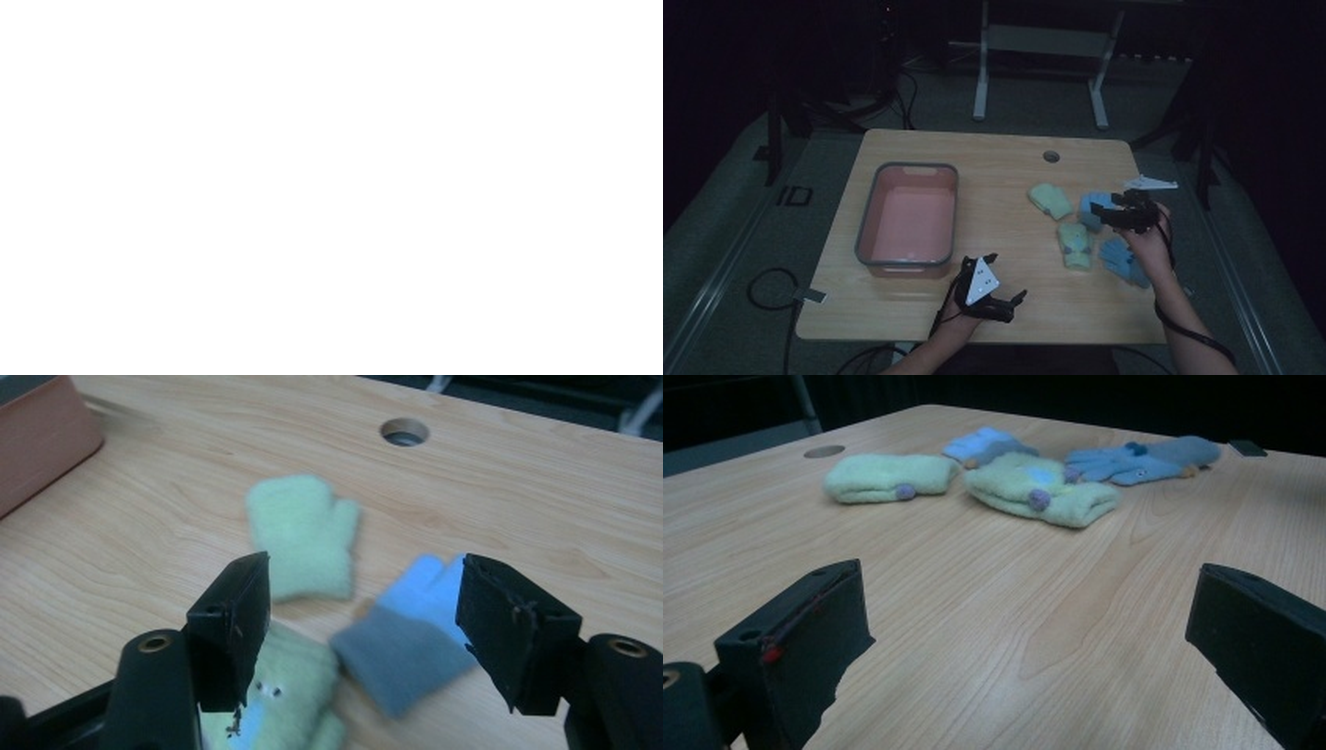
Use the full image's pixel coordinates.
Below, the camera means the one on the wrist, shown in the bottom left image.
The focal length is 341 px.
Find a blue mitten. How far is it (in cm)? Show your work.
Pixel: (415, 633)
Opposite edges: (386, 590), (459, 675)
Apparent span = sqrt((459 - 386)^2 + (675 - 590)^2) = 112 px
Actual span ≈ 6.8 cm
Depth = focal length * actual span / apparent span = 341 * 6.8 / 112 = 20.7 cm
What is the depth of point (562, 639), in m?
0.067
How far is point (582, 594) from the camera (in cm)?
23.0
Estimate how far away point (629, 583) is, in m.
0.233
